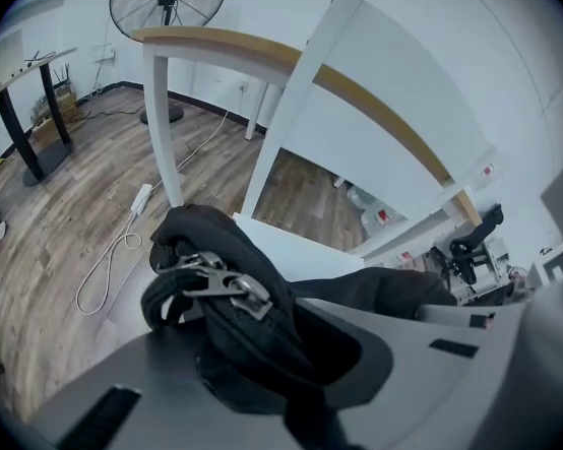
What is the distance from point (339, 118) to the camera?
0.565 feet

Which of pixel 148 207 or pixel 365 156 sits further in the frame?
pixel 148 207

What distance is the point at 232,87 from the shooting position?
120.2 centimetres

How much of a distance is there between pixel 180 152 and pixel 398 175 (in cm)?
131.0

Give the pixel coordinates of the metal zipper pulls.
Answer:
(220, 283)

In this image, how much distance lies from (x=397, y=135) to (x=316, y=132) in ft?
0.40

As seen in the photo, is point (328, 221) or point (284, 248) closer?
point (284, 248)

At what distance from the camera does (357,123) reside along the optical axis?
0.567 feet

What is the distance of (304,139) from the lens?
0.672 feet

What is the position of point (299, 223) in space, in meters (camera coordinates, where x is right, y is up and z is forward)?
(0.119, 0.007, 1.021)

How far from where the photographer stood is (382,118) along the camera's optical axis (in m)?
0.16

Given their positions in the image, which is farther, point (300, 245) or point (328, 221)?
point (328, 221)

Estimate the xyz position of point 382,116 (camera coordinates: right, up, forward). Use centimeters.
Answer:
(13.4, 14.6, 15.5)

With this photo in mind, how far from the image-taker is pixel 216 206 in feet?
2.87

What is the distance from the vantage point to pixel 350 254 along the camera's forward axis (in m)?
0.43

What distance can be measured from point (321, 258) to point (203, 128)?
1.53 m

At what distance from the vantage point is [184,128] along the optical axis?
1132 mm

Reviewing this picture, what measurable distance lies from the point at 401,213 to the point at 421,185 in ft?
0.26
